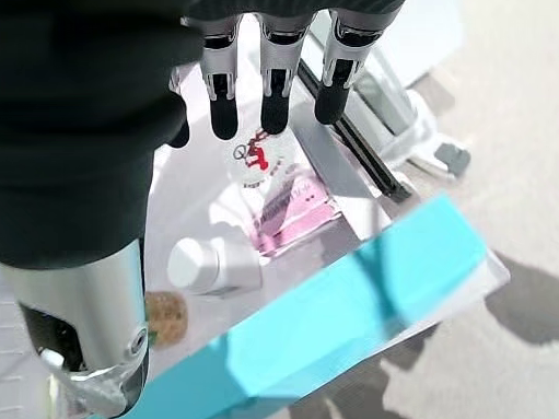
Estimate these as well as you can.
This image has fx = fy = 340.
How far back from the lens is the spot at (407, 142)? A rough figure will do. -> roughly 569 millimetres
Say which is nearer to the lens: the spot at (13, 140) or the spot at (30, 384). -> the spot at (13, 140)
Determine whether the spot at (6, 311) is located at a distance greater than 200 millimetres from the camera. (Y/N) -> Y
What depth would a depth sensor at the camera report for the spot at (381, 131)? A rough figure will do. -> roughly 520 millimetres
Next: the spot at (195, 249) or the spot at (446, 187), which is closer to the camera? -> the spot at (195, 249)
